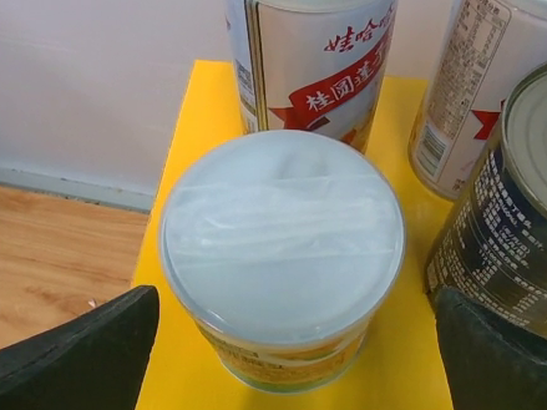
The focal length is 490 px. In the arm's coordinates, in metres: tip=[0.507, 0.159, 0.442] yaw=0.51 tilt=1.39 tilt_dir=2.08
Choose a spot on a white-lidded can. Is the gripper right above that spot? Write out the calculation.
White-lidded can: at (310, 3)
Spot straight below the gripper: (295, 299)
Offset right in the picture: about 0.003 m
Offset up in the picture: about 0.080 m
Picture right, in the arm's axes = (cos(yaw), sin(yaw)) = (cos(0.51), sin(0.51)) = (0.873, 0.488)
Picture up, in the arm's axes = (-sin(yaw), cos(yaw)) = (-0.488, 0.873)
Move = offset right * picture right + offset up * picture up = 0.003 * (0.873, 0.488) + 0.080 * (-0.488, 0.873) = (-0.036, 0.071) m
Target = tip + move = (0.507, 0.159) + (-0.036, 0.071) = (0.471, 0.230) m
Length of the move = sqrt((-0.036)^2 + 0.071^2) = 0.080 m
Lined up (within 0.02 m)? 0.080 >= 0.02, so no
